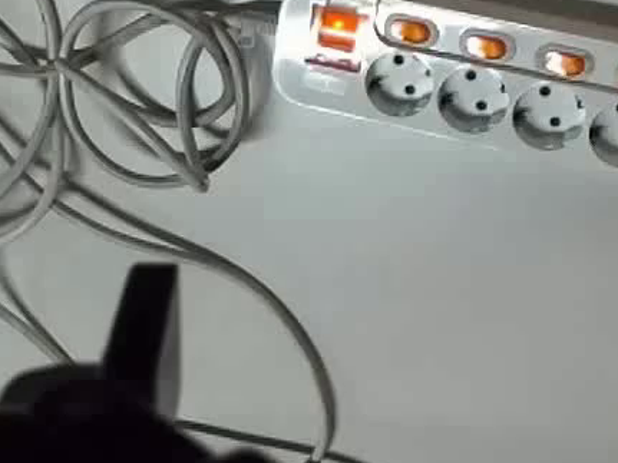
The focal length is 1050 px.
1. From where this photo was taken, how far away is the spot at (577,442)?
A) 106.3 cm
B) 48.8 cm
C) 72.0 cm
C
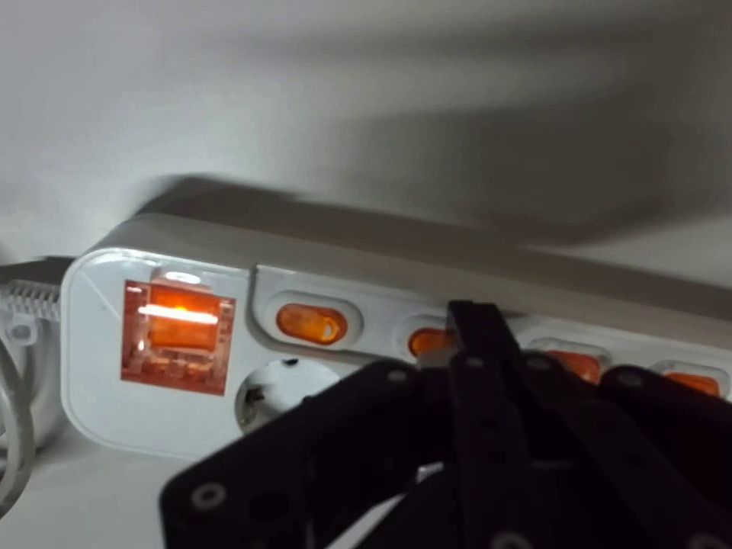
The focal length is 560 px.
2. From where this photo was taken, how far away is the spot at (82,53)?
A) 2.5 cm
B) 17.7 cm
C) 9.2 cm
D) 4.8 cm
B
